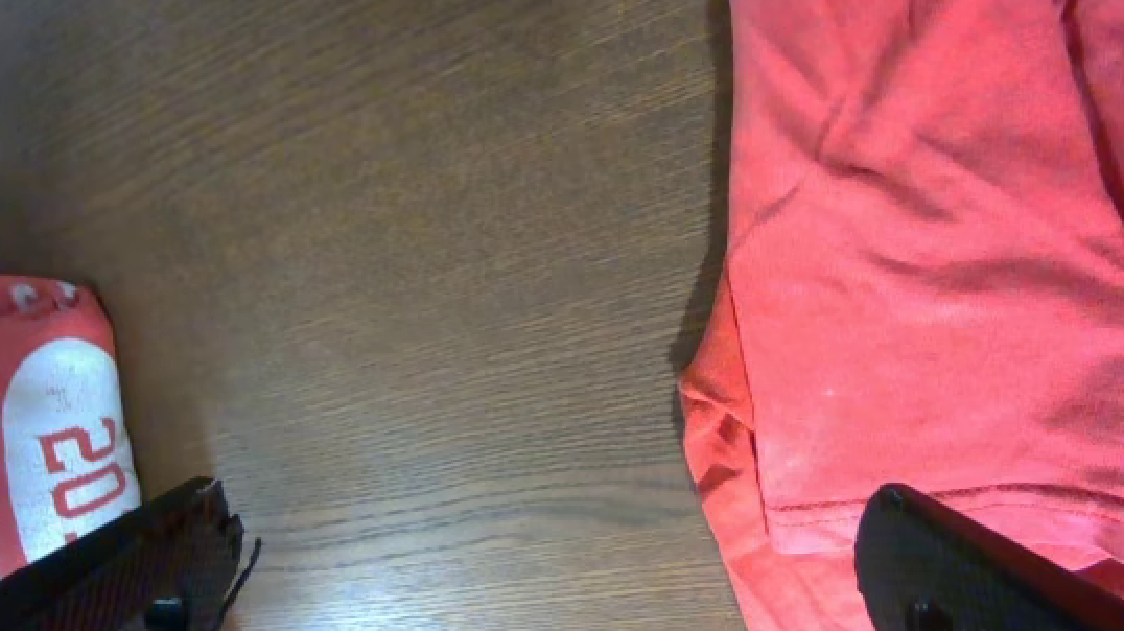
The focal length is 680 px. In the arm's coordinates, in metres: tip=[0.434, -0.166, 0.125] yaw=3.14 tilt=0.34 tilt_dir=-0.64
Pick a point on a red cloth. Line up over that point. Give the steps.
Red cloth: at (962, 345)
Going straight down, the gripper lands at: (658, 285)
Gap right in the image ≈ 0.087 m
Gap up in the image ≈ -0.010 m
Image right, in the arm's axes = (cos(yaw), sin(yaw)) = (cos(3.14), sin(3.14)) = (-1.000, 0.002)
Image up, in the arm's axes = (-sin(yaw), cos(yaw)) = (-0.002, -1.000)
Move = gap right × image right + gap up × image up = 0.087 × (-1.000, 0.002) + (-0.010) × (-0.002, -1.000) = (-0.087, 0.010) m
New position = tip + move = (0.434, -0.166) + (-0.087, 0.010) = (0.347, -0.156) m
Length of the move = √((-0.087)² + 0.010²) = 0.088 m
Lined up before moving (within 0.02 m)? 0.088 ≥ 0.02, so no
